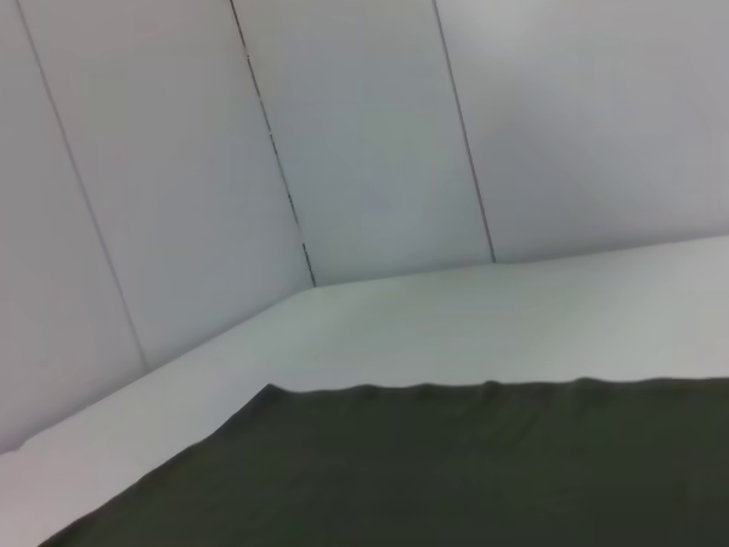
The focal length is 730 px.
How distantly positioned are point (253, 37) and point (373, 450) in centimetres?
87.8

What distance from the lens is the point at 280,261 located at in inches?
51.95

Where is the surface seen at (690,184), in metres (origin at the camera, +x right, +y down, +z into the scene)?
(0.405, -0.111, 0.921)

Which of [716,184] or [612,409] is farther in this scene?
[716,184]

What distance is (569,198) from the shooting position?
3.334 feet

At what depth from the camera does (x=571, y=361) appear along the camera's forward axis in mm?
670

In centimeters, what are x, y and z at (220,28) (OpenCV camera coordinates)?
(-24.2, -41.2, 124.9)

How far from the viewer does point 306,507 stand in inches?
21.39

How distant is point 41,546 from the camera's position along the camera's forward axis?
0.597 metres

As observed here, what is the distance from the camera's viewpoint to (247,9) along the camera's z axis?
125.2 centimetres

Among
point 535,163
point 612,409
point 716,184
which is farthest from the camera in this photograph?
point 535,163

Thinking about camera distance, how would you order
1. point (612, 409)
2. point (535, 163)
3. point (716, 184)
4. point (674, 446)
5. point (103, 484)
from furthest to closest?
point (535, 163) → point (716, 184) → point (103, 484) → point (612, 409) → point (674, 446)

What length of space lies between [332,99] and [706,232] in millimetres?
601

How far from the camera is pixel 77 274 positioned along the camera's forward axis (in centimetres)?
102.2

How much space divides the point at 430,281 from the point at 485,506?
66.8 centimetres

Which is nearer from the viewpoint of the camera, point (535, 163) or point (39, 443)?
point (39, 443)

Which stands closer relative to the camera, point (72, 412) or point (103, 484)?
point (103, 484)

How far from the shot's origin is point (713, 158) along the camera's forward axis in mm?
896

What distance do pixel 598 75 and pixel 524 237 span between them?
0.812ft

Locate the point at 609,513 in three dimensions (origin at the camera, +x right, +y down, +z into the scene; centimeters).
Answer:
(14.2, 13.9, 42.9)

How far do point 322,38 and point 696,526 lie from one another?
96.6 cm

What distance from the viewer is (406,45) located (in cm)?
109.0

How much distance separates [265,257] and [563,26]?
2.035 ft
